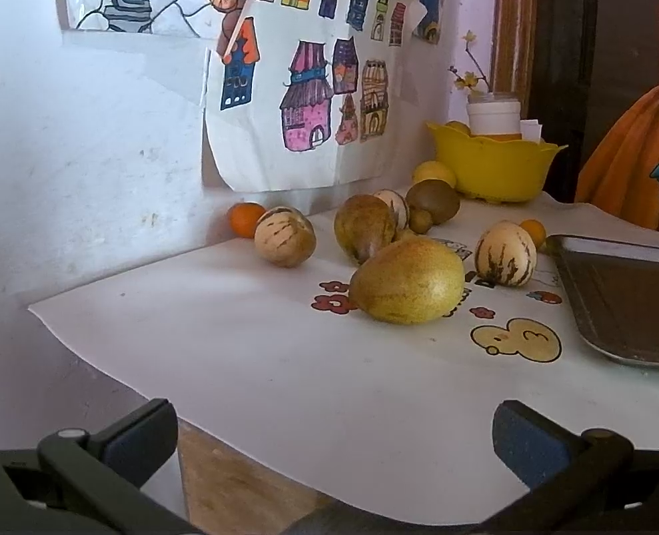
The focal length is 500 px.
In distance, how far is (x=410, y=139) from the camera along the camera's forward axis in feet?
2.402

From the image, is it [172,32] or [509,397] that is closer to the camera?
[509,397]

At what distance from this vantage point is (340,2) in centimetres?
47.8

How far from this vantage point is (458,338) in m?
0.306

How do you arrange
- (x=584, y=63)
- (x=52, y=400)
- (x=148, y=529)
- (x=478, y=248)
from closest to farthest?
1. (x=148, y=529)
2. (x=52, y=400)
3. (x=478, y=248)
4. (x=584, y=63)

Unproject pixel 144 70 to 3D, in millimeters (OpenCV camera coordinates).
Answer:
(-133, -143, 320)

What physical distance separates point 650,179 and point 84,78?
1031mm

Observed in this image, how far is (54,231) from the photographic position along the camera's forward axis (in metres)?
0.293

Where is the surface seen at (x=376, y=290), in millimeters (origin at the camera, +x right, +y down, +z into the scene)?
(29, 14, 303)

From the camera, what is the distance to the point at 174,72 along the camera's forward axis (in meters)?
0.344

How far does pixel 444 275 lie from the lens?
0.993 feet

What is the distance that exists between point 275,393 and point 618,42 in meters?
1.020

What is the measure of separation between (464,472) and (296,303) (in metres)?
0.176

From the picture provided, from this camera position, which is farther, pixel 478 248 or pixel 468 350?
pixel 478 248

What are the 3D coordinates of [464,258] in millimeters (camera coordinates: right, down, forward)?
(130, -9, 467)

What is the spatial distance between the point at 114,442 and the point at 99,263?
10.52 inches

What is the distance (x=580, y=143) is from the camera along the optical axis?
94.6 centimetres

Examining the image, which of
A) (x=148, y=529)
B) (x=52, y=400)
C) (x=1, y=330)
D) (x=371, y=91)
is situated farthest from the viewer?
(x=371, y=91)

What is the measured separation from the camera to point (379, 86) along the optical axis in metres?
0.602

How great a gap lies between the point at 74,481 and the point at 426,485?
15.2cm

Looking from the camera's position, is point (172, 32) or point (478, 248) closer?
point (172, 32)

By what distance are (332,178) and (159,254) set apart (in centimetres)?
23.3

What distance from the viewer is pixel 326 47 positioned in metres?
0.482
